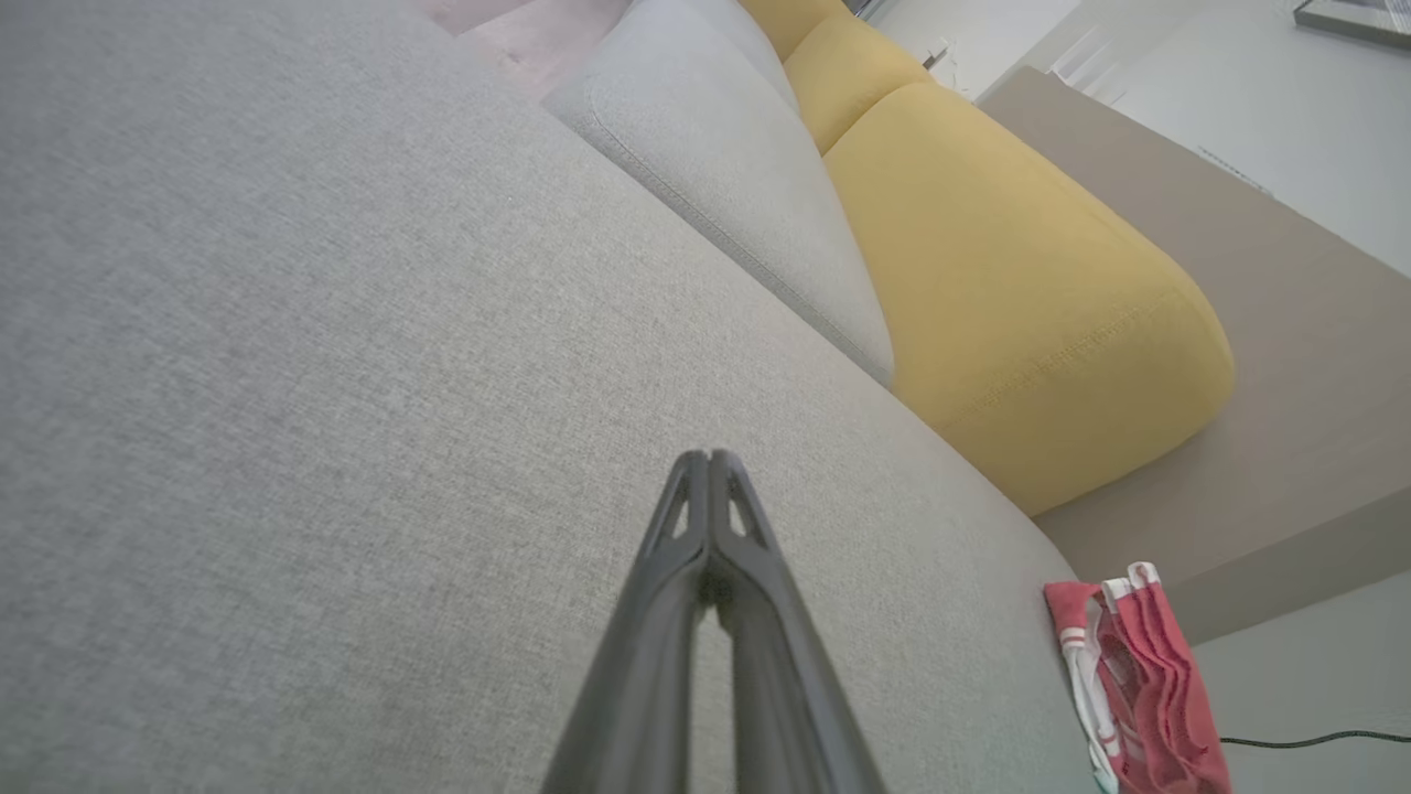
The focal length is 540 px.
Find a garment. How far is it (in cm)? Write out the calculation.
Pixel: (1137, 684)
Edge pixels: (1074, 706), (1199, 672)
Span in pixels = sqrt((1199 - 1074)^2 + (706 - 672)^2) = 130 px
Real span: about 8.5 cm
Distance from the camera = focal length * real span / span in pixels = 540 * 8.5 / 130 = 35.3 cm
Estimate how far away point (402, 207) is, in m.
0.211
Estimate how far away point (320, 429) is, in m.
0.148
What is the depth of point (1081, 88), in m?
1.566
